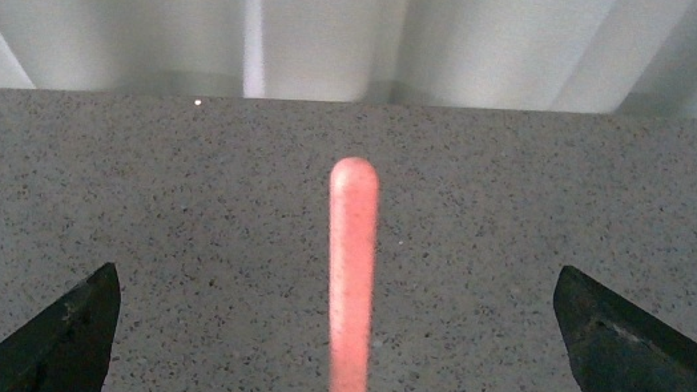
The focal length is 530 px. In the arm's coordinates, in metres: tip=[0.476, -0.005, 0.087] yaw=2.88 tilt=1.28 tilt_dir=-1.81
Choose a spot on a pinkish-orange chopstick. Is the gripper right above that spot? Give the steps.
Pinkish-orange chopstick: pixel (353, 311)
Spot straight below the gripper: (324, 276)
Gap right in the image ≈ 0.005 m
Gap up in the image ≈ -0.009 m
Image right, in the arm's axes = (cos(yaw), sin(yaw)) = (cos(2.88), sin(2.88)) = (-0.966, 0.259)
Image up, in the arm's axes = (-sin(yaw), cos(yaw)) = (-0.259, -0.966)
Move = gap right × image right + gap up × image up = 0.005 × (-0.966, 0.259) + (-0.009) × (-0.259, -0.966) = (-0.002, 0.010) m
Target = tip + move = (0.476, -0.005) + (-0.002, 0.010) = (0.474, 0.005) m
Length of the move = √((-0.002)² + 0.010²) = 0.010 m
Lined up (within 0.02 m)? 0.010 < 0.02, so yes
